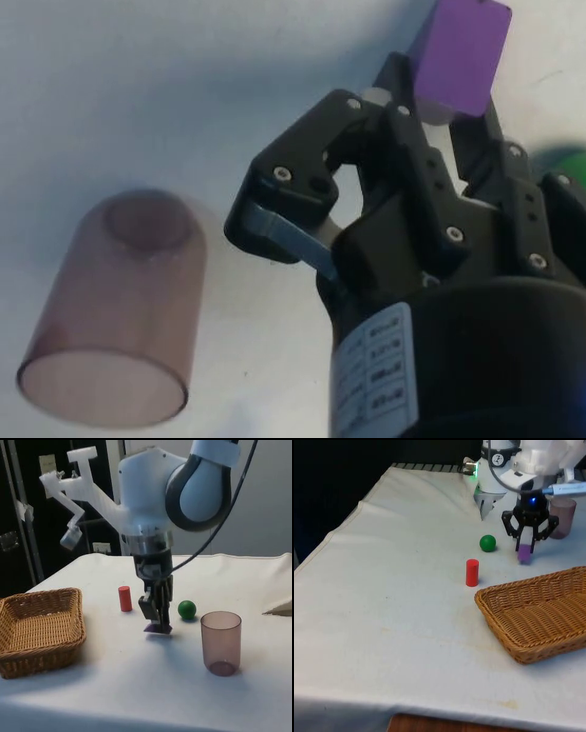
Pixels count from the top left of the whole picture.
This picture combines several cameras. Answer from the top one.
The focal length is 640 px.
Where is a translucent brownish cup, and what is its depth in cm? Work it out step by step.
Pixel: (122, 312)
Edge pixels: (49, 297), (197, 318)
Size in the image = √((197 − 49)² + (318 − 297)²) = 149 px
True size ≈ 6.3 cm
Distance from the camera = focal length × true size ÷ size in the image = 640 × 6.3 ÷ 149 = 27.1 cm
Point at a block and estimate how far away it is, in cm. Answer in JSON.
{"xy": [460, 56], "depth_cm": 23.6}
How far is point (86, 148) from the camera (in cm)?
30.1
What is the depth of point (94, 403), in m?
0.273
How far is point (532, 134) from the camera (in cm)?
30.1
